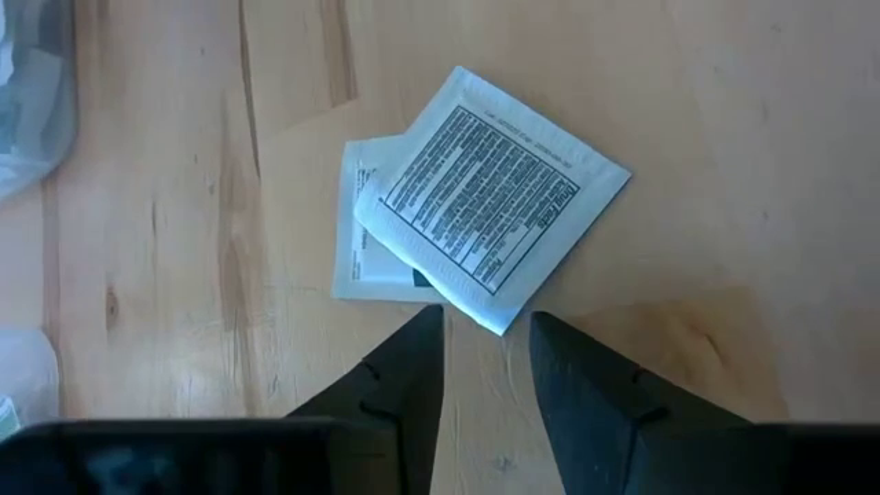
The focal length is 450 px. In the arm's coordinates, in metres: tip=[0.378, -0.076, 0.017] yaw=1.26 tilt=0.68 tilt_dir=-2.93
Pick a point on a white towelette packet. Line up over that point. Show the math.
White towelette packet: pixel (490, 194)
Where the gripper would land: (489, 330)
Gap right in the image ≈ 0.002 m
Gap up in the image ≈ 0.035 m
Image right, in the arm's axes = (cos(yaw), sin(yaw)) = (cos(1.26), sin(1.26)) = (0.306, 0.952)
Image up, in the arm's axes = (-sin(yaw), cos(yaw)) = (-0.952, 0.306)
Move = gap right × image right + gap up × image up = 0.002 × (0.306, 0.952) + 0.035 × (-0.952, 0.306) = (-0.033, 0.013) m
Target = tip + move = (0.378, -0.076) + (-0.033, 0.013) = (0.345, -0.063) m
Length of the move = √((-0.033)² + 0.013²) = 0.035 m
Lined up already (within 0.02 m)? 0.035 ≥ 0.02, so no
